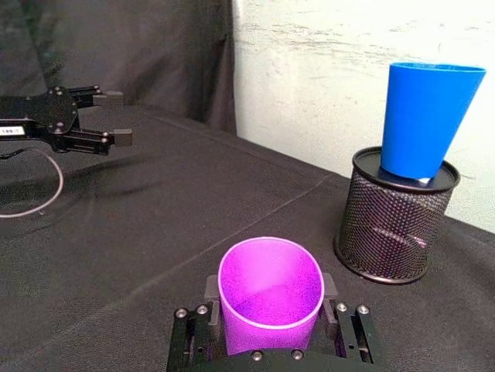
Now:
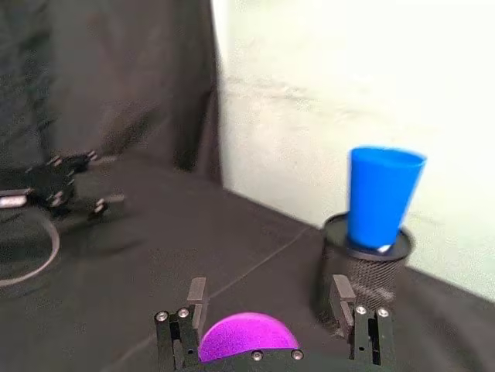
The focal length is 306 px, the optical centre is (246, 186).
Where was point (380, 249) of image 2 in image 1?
[420, 180]
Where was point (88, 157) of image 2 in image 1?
[94, 89]
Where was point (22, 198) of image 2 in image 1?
[20, 129]
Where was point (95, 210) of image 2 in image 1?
[100, 142]
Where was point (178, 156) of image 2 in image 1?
[190, 109]
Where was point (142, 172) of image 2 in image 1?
[153, 122]
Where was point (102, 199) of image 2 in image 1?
[107, 132]
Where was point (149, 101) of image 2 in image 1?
[160, 49]
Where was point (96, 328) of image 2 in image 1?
[104, 265]
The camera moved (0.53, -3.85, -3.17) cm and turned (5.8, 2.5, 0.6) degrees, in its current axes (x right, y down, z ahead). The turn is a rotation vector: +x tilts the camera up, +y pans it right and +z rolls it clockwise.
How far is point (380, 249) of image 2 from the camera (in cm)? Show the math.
In image 1: (420, 180)
Lens distortion: small
Corrected for the turn = (420, 180) rotated by (-5.8, -2.5, -0.6) degrees = (403, 209)
Disparity in y = 209 - 249 = -40 px
Pixels from centre = 209 - 186 = 23 px
Depth = (focal length × move down - pixels from centre × move ahead) / disparity = (306 × (-3.85) - 23 × (-3.17)) / (-40) = (-1178.1 - (-72.91)) / (-40) = -1105.19 / (-40) = 27.6 cm
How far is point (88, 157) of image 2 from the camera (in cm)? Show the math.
In image 1: (94, 89)
Lens distortion: small
Corrected for the turn = (94, 89) rotated by (-5.8, -2.5, -0.6) degrees = (80, 122)
Disparity in y = 122 - 157 = -35 px
Pixels from centre = 122 - 186 = -64 px
Depth = (focal length × move down - pixels from centre × move ahead) / disparity = (306 × (-3.85) - (-64) × (-3.17)) / (-35) = (-1178.1 - 202.88) / (-35) = -1380.98 / (-35) = 39.5 cm
